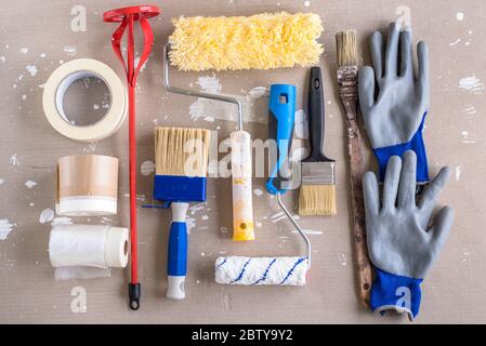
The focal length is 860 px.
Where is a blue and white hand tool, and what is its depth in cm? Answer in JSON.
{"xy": [274, 186], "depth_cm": 136.0}
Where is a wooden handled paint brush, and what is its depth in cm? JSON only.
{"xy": [353, 154], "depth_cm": 137.0}
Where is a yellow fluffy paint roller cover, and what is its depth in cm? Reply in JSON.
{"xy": [246, 41], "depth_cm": 135.4}
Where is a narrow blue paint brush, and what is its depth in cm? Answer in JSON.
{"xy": [180, 193], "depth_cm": 133.8}
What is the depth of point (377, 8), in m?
1.409
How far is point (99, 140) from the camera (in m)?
1.389
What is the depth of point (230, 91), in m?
1.399
